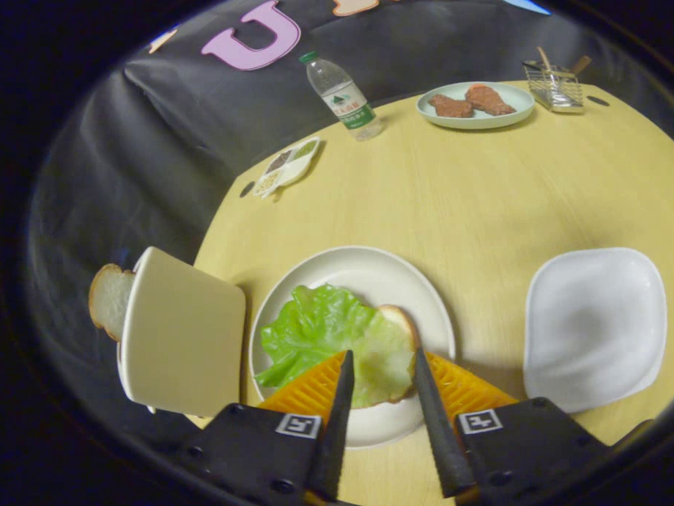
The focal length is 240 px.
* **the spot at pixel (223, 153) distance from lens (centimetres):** 78.9
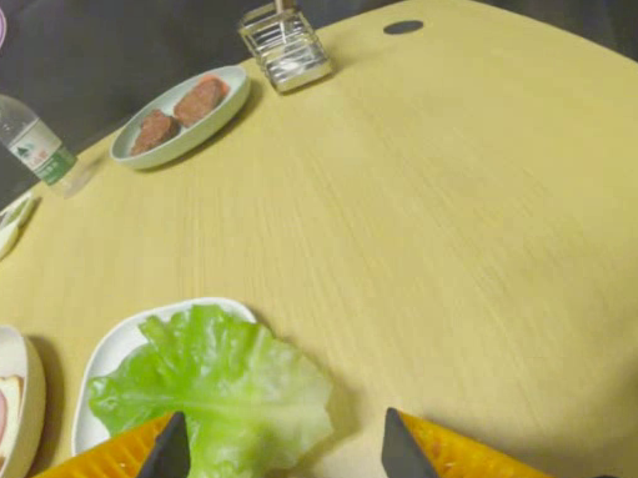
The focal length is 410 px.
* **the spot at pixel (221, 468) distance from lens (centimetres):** 15.3
